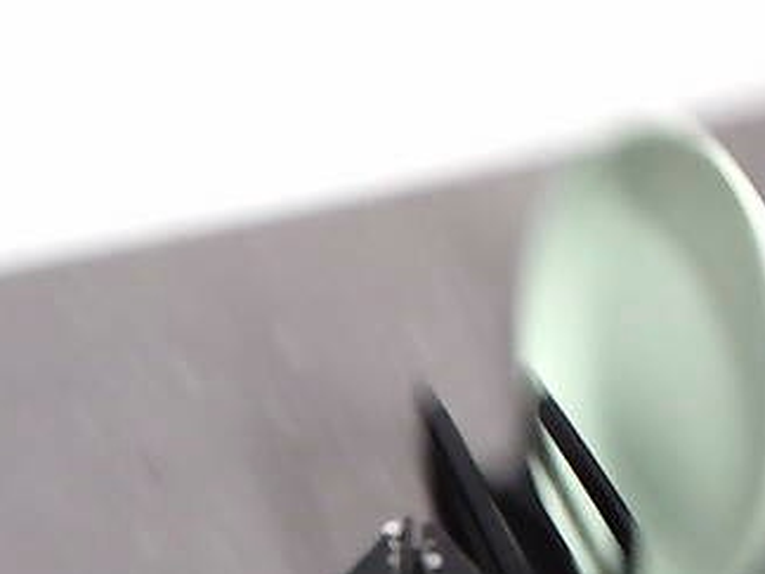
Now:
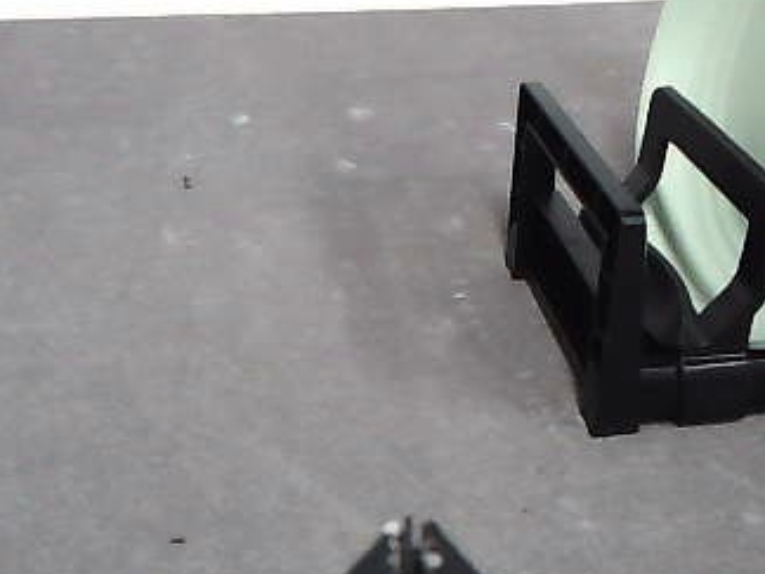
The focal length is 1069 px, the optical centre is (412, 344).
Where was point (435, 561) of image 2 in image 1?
on the gripper
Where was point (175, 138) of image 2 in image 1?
[134, 410]
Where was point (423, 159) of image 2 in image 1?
[352, 400]
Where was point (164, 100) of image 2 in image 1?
[118, 362]
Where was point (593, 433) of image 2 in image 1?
out of view
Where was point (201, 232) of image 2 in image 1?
[171, 528]
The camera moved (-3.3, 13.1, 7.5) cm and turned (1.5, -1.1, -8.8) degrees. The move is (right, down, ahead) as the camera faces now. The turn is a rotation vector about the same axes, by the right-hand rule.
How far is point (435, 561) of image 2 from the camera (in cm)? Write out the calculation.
Same point in image 1: it moves with the camera, so can't triangulate
Estimated depth ~ 11.7 cm
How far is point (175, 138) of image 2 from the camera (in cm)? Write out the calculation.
Same point in image 1: (134, 410)
Lens distortion: small
Corrected for the turn = (134, 410) rotated by (-1.5, 1.1, 8.8) degrees = (146, 396)
Shift in y = 396 - 138 = 258 px
Pixels from centre = 396 - 344 = 52 px
Depth = (focal length * move down - pixels from centre * move ahead) / shift = (1069 * 13.1 - 52 * 7.5) / 258 = (14003.9 - 390) / 258 = 13613.9 / 258 = 52.8 cm
